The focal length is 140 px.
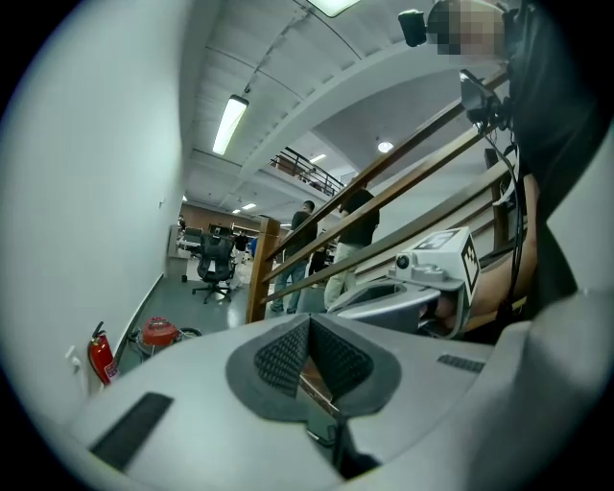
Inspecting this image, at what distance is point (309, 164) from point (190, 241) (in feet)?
16.376

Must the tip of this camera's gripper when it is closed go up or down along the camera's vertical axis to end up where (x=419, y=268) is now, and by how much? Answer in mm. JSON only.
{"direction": "up", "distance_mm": 28}

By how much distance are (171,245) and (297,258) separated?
2834 mm

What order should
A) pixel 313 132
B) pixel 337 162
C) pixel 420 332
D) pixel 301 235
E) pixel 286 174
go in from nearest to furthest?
pixel 420 332
pixel 301 235
pixel 286 174
pixel 313 132
pixel 337 162

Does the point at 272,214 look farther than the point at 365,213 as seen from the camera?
Yes

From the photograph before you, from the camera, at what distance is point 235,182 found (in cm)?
387.7

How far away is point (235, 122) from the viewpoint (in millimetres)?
1199

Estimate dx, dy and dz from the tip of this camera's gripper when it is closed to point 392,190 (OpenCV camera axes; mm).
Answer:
(374, -296, 457)

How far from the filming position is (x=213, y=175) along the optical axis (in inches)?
138.00

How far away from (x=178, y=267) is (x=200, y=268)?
971 millimetres

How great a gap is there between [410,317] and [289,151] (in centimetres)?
450.5

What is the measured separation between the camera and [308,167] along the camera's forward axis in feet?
13.842

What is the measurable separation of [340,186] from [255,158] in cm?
376.6

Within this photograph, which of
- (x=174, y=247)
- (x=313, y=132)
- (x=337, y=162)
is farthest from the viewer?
(x=337, y=162)

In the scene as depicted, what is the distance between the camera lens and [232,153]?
2415 mm

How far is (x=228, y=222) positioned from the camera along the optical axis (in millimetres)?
6126

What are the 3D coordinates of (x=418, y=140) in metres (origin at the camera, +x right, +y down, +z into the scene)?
(0.540, -0.504, 0.505)

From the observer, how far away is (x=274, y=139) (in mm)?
1662

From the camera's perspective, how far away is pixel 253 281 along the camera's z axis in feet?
4.513

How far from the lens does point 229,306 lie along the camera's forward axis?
1.956 meters

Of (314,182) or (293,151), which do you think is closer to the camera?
(293,151)

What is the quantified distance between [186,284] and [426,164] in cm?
341.4

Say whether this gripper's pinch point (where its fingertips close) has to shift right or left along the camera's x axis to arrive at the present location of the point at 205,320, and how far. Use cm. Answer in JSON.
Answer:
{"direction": "left", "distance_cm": 121.8}

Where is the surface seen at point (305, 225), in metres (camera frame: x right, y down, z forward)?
(-0.008, -0.132, 0.989)

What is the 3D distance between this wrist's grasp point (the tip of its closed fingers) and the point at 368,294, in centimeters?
8.3

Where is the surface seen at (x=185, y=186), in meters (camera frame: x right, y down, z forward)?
(-2.935, -1.421, 2.783)
